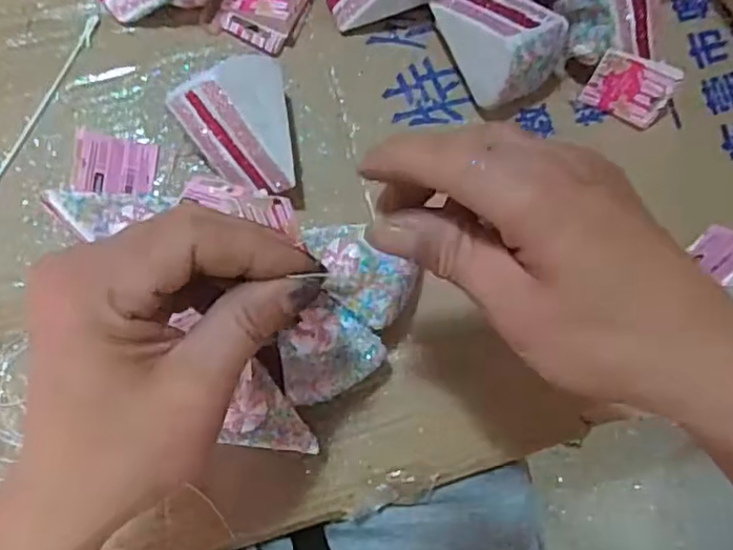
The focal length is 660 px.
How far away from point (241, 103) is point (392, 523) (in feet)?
0.966

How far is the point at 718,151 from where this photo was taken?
0.508 metres

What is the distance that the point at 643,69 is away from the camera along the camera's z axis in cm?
46.9

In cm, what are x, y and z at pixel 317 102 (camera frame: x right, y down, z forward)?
(-3.5, -12.4, 47.6)

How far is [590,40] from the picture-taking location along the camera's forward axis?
0.470m

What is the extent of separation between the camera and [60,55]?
45.5 cm

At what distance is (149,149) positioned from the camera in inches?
17.81

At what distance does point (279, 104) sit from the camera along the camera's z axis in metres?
0.430

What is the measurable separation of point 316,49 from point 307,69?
1.7 cm

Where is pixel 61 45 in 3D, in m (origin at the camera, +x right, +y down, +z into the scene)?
(-0.213, -0.159, 0.457)

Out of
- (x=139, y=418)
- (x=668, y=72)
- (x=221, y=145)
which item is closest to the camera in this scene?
(x=139, y=418)

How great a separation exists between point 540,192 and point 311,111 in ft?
0.979

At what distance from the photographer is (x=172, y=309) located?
277 mm

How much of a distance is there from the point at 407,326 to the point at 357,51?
0.205m

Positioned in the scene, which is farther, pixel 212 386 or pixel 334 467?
pixel 334 467

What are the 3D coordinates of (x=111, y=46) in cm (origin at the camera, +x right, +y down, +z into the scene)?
(-17.9, -16.0, 46.1)

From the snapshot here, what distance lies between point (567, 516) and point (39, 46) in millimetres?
1118

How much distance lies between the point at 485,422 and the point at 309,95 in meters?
0.262

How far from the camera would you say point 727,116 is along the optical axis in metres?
0.511

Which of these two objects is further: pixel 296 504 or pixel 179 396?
pixel 296 504

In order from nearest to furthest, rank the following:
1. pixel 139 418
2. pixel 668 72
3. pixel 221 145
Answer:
pixel 139 418
pixel 221 145
pixel 668 72

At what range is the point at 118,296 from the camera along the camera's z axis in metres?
0.215

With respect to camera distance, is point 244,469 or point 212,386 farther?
point 244,469
